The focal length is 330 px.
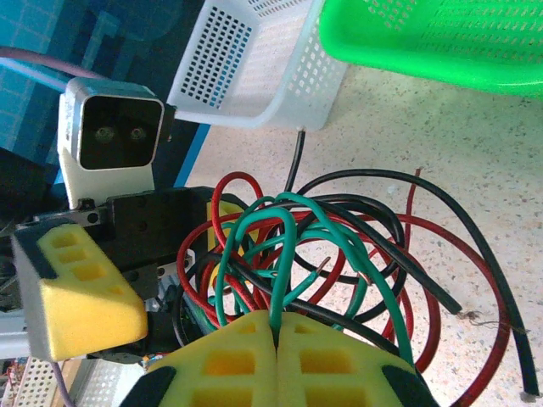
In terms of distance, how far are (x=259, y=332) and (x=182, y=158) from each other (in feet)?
2.387

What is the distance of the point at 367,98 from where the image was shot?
0.379 metres

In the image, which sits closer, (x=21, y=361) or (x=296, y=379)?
(x=296, y=379)

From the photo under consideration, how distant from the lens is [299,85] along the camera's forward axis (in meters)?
0.346

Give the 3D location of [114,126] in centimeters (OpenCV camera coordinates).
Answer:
(-8.0, -4.1, 16.8)

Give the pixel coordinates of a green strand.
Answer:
(284,271)

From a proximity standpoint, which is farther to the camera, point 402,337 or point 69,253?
point 69,253

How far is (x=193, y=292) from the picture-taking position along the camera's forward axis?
0.142 metres

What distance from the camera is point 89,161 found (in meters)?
0.171

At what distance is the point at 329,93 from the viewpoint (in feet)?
1.307

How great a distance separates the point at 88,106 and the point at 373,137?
283mm

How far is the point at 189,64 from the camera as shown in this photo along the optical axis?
0.591 m

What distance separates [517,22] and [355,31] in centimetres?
13.2

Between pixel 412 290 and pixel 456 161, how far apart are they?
117 mm

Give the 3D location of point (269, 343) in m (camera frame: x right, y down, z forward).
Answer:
(-0.001, 0.030, 0.072)

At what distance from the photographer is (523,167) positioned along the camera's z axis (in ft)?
0.803

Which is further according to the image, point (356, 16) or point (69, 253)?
point (356, 16)

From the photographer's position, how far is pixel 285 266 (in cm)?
9.2
